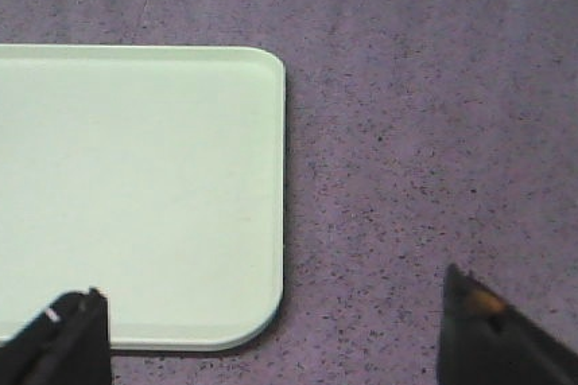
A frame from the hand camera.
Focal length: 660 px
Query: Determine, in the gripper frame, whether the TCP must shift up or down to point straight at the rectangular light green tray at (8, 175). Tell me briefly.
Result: You'd move down.
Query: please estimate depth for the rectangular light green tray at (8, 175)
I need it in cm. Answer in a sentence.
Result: The z-distance from the camera to the rectangular light green tray at (8, 175) is 40.7 centimetres.
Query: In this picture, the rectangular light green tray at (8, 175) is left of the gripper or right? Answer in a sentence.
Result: For alignment with the rectangular light green tray at (8, 175), the direction of travel is left.
